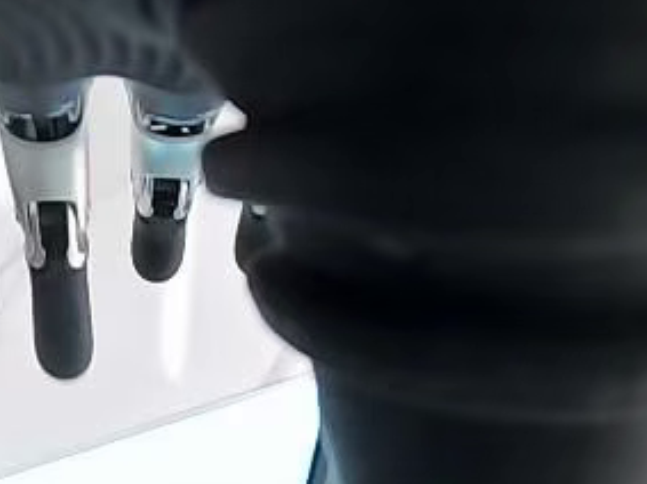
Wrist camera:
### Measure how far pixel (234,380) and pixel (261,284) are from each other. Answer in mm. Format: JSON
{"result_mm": 986}

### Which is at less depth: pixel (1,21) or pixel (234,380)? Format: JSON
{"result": "pixel (1,21)"}

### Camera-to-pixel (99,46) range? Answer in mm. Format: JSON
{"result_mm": 83}

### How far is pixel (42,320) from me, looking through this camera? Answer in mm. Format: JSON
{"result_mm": 160}

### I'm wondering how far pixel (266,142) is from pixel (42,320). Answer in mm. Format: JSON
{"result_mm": 120}

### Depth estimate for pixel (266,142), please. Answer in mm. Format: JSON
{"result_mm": 62}

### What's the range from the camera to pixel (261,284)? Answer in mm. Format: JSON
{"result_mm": 70}

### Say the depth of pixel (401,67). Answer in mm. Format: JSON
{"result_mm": 57}

